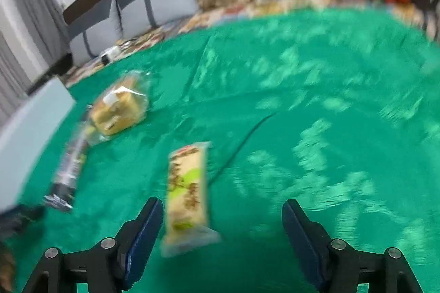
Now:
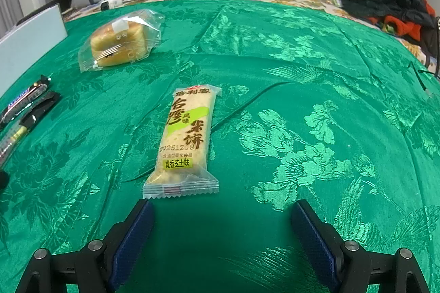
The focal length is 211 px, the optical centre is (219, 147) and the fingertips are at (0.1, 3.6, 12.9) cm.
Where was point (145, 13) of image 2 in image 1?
[130, 78]
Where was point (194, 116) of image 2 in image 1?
[189, 180]
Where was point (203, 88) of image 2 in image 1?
[192, 148]
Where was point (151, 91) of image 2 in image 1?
[154, 155]
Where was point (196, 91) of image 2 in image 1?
[187, 152]
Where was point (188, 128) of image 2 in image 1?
[185, 192]
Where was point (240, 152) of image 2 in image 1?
[235, 201]
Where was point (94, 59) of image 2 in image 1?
[99, 133]
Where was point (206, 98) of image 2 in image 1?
[196, 158]
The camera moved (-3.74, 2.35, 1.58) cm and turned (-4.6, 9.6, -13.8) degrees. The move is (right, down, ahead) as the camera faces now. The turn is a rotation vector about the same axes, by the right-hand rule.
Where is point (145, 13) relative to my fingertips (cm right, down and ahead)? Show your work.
In image 1: (130, 78)
Lens distortion: too large to triangulate
Estimated depth: about 23.2 cm
Right of the camera: about -10.1 cm
Down from the camera: about -18.2 cm
Offset = (right, down, depth) - fingertips = (-10.1, -18.2, 23.2) - (0.1, 3.6, 12.9) = (-10.2, -21.8, 10.3) cm
Would closing now pinch that exact spot? no
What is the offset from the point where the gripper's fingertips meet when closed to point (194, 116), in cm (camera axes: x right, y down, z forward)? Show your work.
In image 1: (189, 180)
Lens distortion: small
With the camera's turn undone = (189, 180) rotated by (4.6, -9.6, 13.8) degrees = (147, 151)
Parallax in x = 147 - 194 = -47 px
Pixels from centre = 147 - 219 = -72 px
Depth = (focal length * move right - pixels from centre * move ahead) / parallax = (211 * (-3.74) - (-72) * 1.58) / (-47) = (-789.14 - (-113.76)) / (-47) = -675.38 / (-47) = 14.4 cm
Right of the camera = (x - centre x) * depth / focal length = (194 - 219) * 14.4 / 211 = -1.7 cm
Down from the camera = (y - centre y) * depth / focal length = (116 - 147) * 14.4 / 211 = -2.1 cm
Offset = (right, down, depth) - fingertips = (-1.7, -2.1, 14.4) - (0.1, 3.6, 12.9) = (-1.8, -5.7, 1.5) cm
Would closing now pinch that exact spot? no
